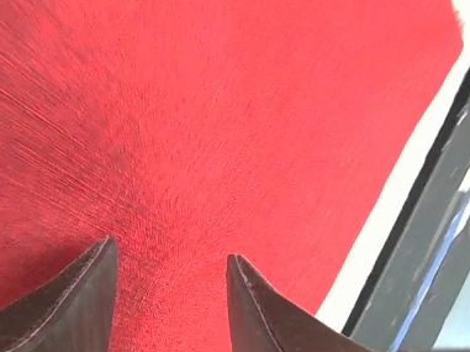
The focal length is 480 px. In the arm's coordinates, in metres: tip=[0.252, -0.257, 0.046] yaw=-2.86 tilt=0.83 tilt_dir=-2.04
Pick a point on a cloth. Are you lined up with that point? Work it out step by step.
Cloth: pixel (196, 82)
Going straight down, the gripper lands at: (121, 236)
Gap right in the image ≈ 0.032 m
Gap up in the image ≈ 0.052 m
Image right, in the arm's axes = (cos(yaw), sin(yaw)) = (cos(-2.86), sin(-2.86)) = (-0.961, -0.278)
Image up, in the arm's axes = (-sin(yaw), cos(yaw)) = (0.278, -0.961)
Move = gap right × image right + gap up × image up = 0.032 × (-0.961, -0.278) + 0.052 × (0.278, -0.961) = (-0.016, -0.059) m
Target = tip + move = (0.252, -0.257) + (-0.016, -0.059) = (0.236, -0.316) m
Distance to move = √((-0.016)² + (-0.059)²) = 0.061 m
Lined up (within 0.02 m)? 0.061 ≥ 0.02, so no
